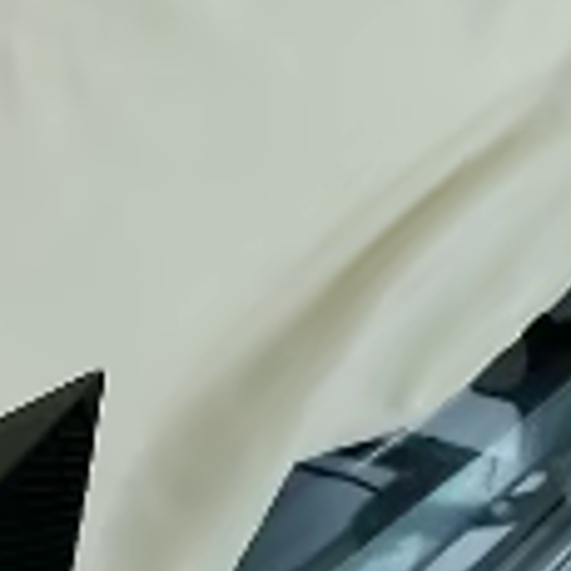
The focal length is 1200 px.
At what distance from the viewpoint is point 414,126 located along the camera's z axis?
364 millimetres

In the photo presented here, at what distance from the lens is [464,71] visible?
373 millimetres

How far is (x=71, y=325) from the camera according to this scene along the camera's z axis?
11.18 inches

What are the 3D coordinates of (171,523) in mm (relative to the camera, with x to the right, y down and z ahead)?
(-32, 68, 346)

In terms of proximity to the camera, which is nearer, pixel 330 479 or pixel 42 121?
pixel 42 121

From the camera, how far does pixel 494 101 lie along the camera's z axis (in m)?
0.395

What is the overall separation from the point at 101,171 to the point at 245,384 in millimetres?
99

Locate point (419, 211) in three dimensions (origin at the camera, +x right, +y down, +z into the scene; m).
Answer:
(0.043, -0.024, 0.383)

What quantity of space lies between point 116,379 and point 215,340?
3.6 centimetres

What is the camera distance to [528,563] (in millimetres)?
581

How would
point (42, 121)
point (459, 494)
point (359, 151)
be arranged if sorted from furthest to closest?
point (459, 494) → point (359, 151) → point (42, 121)

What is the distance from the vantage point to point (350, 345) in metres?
0.378

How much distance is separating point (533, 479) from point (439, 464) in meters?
0.109

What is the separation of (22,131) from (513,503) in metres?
0.376

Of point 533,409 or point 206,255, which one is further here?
point 533,409

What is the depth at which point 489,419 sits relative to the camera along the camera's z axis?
19.87 inches

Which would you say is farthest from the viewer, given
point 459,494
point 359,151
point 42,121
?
point 459,494

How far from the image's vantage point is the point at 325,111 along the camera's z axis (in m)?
0.325

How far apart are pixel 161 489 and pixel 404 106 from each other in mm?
132

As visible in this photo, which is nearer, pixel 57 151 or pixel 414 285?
pixel 57 151

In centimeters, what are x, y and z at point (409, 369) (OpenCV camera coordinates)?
(4.3, 2.9, 41.4)

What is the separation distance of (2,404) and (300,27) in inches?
4.65

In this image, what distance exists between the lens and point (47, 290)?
10.74 inches
